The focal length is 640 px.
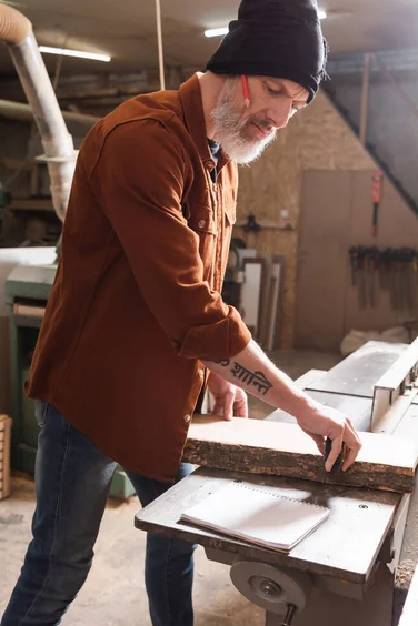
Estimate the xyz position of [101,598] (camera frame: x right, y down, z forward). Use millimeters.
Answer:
(-351, 936, 2088)

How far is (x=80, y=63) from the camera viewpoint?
6.63 meters

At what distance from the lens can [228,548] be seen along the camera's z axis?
1.01 meters

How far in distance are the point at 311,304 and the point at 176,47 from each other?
108 inches

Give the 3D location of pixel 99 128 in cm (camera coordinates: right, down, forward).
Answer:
(-20, -34, 118)

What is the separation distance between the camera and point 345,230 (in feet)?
19.5

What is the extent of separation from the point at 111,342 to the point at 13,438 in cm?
207

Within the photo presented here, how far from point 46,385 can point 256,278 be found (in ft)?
15.8

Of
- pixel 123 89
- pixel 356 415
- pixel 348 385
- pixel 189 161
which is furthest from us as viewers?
pixel 123 89

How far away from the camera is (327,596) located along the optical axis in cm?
135

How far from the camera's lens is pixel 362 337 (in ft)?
18.8

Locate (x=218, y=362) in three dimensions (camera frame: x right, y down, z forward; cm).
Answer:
(2, 9, 115)

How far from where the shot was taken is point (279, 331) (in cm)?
625

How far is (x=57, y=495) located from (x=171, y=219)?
60 centimetres

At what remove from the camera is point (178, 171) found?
1.14 m

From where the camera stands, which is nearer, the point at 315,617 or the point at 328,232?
the point at 315,617

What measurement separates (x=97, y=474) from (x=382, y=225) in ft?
16.3

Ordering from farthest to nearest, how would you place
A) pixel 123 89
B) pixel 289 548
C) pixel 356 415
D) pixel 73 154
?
pixel 123 89 > pixel 73 154 > pixel 356 415 > pixel 289 548

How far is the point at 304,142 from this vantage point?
5.98 m

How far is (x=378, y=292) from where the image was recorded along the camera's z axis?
5.84 metres

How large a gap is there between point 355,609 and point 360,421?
1.78ft

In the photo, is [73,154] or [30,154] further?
[30,154]

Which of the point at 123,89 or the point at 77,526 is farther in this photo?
the point at 123,89
